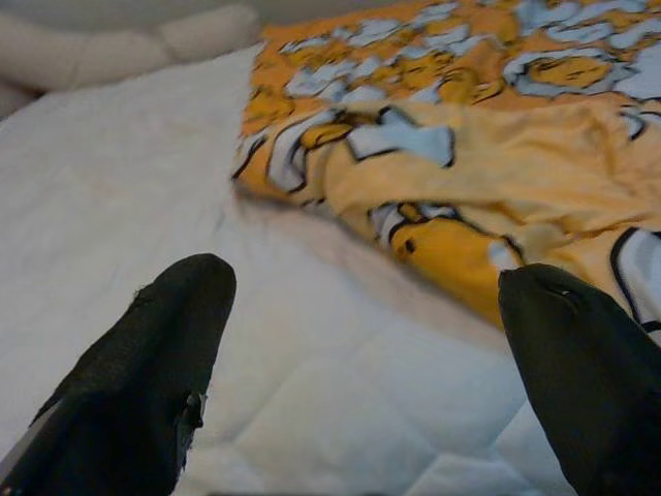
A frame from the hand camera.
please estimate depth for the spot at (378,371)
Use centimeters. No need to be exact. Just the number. 32
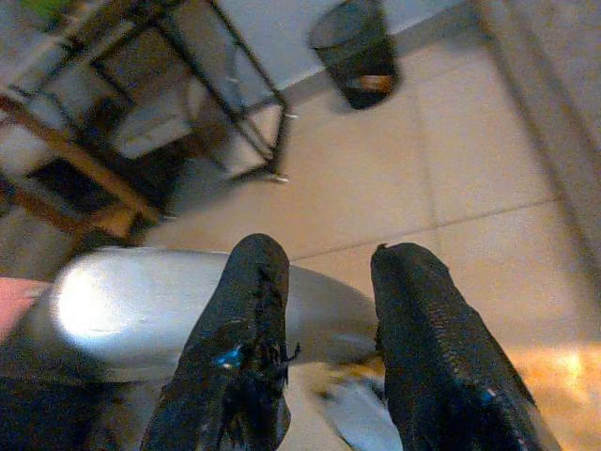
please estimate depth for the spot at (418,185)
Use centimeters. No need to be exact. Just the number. 99
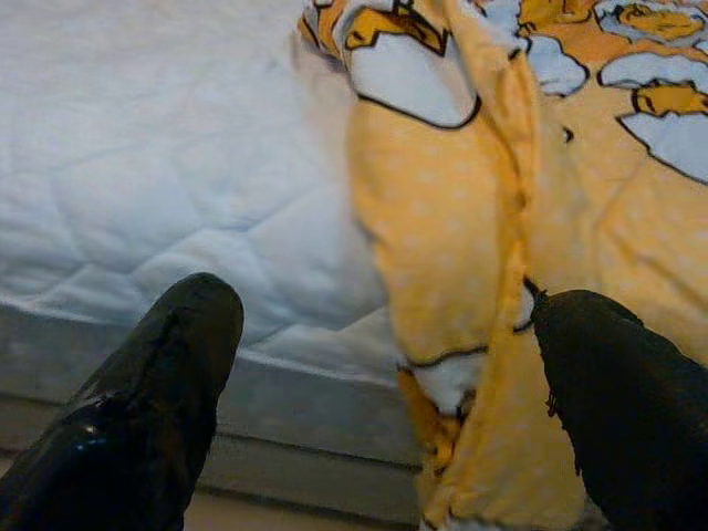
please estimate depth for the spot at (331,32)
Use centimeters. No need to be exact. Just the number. 50
